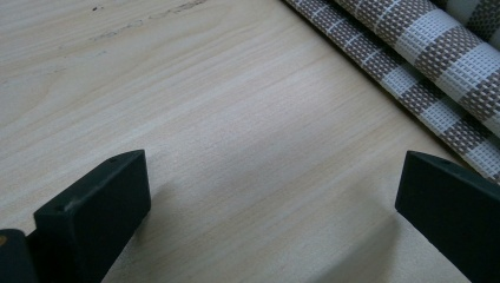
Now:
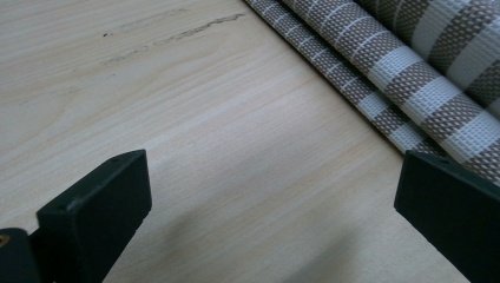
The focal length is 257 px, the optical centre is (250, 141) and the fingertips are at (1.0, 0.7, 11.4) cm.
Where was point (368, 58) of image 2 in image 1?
[396, 24]
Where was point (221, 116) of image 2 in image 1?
[225, 95]
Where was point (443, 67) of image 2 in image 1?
[488, 32]
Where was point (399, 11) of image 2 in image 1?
out of view
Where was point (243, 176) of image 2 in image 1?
[252, 162]
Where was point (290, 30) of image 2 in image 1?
out of view
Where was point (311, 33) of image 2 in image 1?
[326, 1]
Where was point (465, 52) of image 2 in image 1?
out of view
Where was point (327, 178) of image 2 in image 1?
[348, 164]
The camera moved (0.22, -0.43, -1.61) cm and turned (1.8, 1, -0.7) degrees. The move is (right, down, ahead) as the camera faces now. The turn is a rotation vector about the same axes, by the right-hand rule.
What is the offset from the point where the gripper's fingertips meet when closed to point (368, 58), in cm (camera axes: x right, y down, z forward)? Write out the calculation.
Same point in image 1: (396, 24)
Lens distortion: small
Without the rotation = (396, 24) rotated by (-1.8, -1, 0.7) degrees = (390, 36)
Disparity in x = 390 − 368 = 22 px
Pixels from centre = 390 − 250 = 140 px
Depth = (focal length × move right − pixels from centre × move ahead) ÷ disparity = (257 × 0.22 − 140 × (-1.61)) ÷ 22 = (56.54 − (-225.4)) ÷ 22 = 281.94 ÷ 22 = 12.8 cm
Right of the camera = (x − centre x) × depth ÷ focal length = (368 − 250) × 12.8 ÷ 257 = 5.9 cm
Down from the camera = (y − centre y) × depth ÷ focal length = (58 − 141) × 12.8 ÷ 257 = -4.1 cm
Offset = (right, down, depth) − fingertips = (5.9, -4.1, 12.8) − (1.0, 0.7, 11.4) = (4.9, -4.8, 1.4) cm
Would the fingertips close on that exact spot? no
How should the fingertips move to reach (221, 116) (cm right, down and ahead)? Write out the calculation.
Same point in image 1: (225, 95)
Lens distortion: small
Without the rotation = (225, 95) rotated by (-1.8, -1, 0.7) degrees = (221, 103)
Disparity in y = 103 − 116 = -13 px
Pixels from centre = 103 − 141 = -38 px
Depth = (focal length × move down − pixels from centre × move ahead) ÷ disparity = (257 × (-0.43) − (-38) × (-1.61)) ÷ (-13) = (-110.51 − 61.18) ÷ (-13) = -171.69 ÷ (-13) = 13.2 cm
Right of the camera = (x − centre x) × depth ÷ focal length = (221 − 250) × 13.2 ÷ 257 = -1.5 cm
Down from the camera = (y − centre y) × depth ÷ focal length = (116 − 141) × 13.2 ÷ 257 = -1.3 cm
Offset = (right, down, depth) − fingertips = (-1.5, -1.3, 13.2) − (1.0, 0.7, 11.4) = (-2.5, -2.0, 1.8) cm
Would the fingertips close on that exact spot? no
